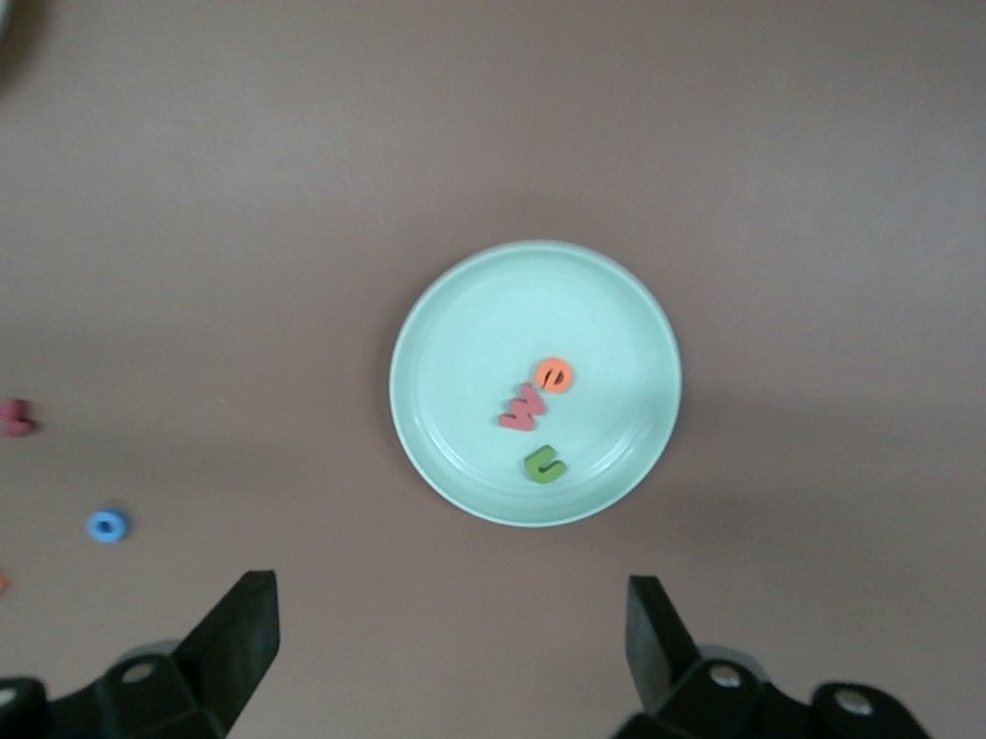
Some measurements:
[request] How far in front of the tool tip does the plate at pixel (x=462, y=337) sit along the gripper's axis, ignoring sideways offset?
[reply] 10.4in
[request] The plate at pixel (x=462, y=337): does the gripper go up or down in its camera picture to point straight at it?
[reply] up
